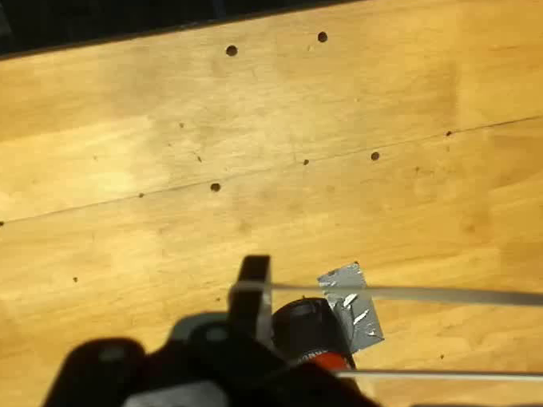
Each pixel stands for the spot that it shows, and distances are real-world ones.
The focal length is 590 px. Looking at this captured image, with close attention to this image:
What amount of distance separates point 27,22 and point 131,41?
949 millimetres

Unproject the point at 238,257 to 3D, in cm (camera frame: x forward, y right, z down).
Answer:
(61.5, -3.4, 5.6)

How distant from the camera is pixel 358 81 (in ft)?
1.748

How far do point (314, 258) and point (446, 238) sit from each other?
0.150m

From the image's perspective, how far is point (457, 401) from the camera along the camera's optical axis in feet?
2.526

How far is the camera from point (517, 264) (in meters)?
0.667

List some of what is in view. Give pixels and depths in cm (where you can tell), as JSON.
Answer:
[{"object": "cup", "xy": [306, 331], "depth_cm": 61.9}, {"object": "elastic", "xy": [443, 295]}]

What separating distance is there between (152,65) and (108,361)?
0.431m

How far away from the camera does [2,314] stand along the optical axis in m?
0.613

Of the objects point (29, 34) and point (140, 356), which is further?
point (29, 34)

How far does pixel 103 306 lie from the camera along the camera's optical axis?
0.623 m

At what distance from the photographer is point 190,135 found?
54.1 cm

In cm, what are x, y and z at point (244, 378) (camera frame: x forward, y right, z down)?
(10.0, -0.4, 3.0)

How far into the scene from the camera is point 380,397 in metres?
0.745

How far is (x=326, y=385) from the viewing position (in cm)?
9.2

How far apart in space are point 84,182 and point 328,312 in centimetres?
28.4

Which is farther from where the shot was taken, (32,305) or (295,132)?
(32,305)

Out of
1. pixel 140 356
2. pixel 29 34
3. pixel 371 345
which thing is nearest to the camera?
pixel 140 356
